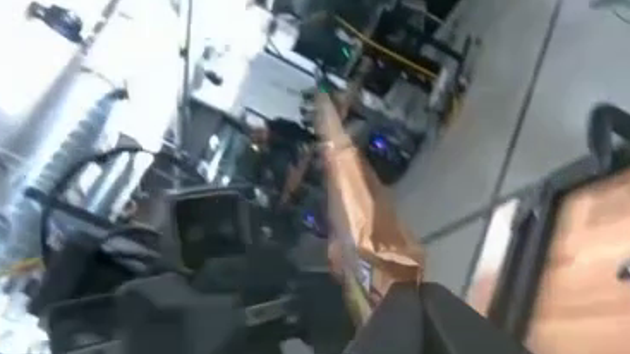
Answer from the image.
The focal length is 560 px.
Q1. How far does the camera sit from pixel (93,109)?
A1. 454.8 centimetres.

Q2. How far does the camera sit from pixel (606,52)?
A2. 269.0 centimetres.

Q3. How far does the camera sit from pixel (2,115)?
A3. 398.5 centimetres.

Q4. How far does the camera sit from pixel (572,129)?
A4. 264.5 centimetres.

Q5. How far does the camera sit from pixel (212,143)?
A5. 475.0 centimetres.

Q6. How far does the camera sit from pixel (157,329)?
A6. 25.2 centimetres.

